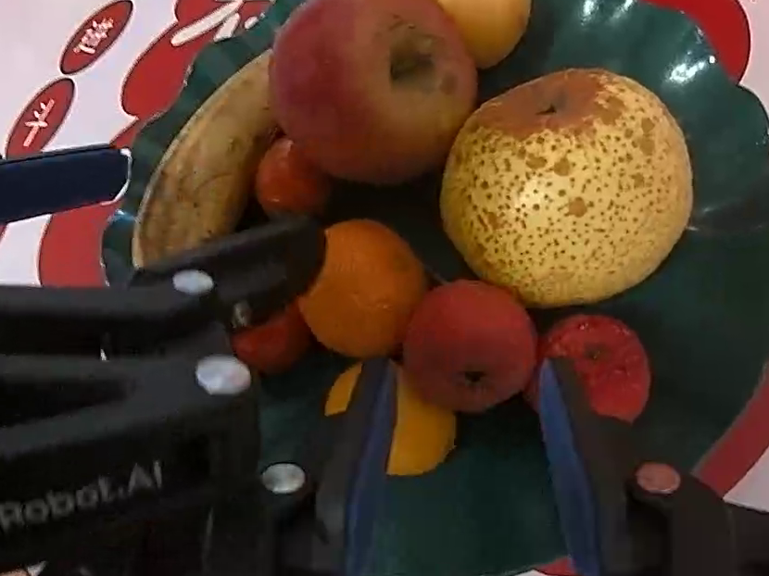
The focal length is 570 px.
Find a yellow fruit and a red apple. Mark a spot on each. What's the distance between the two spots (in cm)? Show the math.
Yellow fruit: at (565, 194), depth ≈ 12.8 cm
Red apple: at (370, 68), depth ≈ 14.4 cm
Offset in the image plane ≈ 5.9 cm
Depth offset = 14.4 - 12.8 = 1.6 cm
Distance = √(offset in the image plane² + depth offset²) = √(5.9² + 1.6²) = 6.1 cm
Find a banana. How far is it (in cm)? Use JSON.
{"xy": [199, 185], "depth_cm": 17.1}
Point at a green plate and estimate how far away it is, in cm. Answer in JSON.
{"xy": [472, 519], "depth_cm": 13.4}
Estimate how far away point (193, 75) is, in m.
0.21
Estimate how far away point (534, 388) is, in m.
0.14
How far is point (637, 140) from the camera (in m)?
0.13
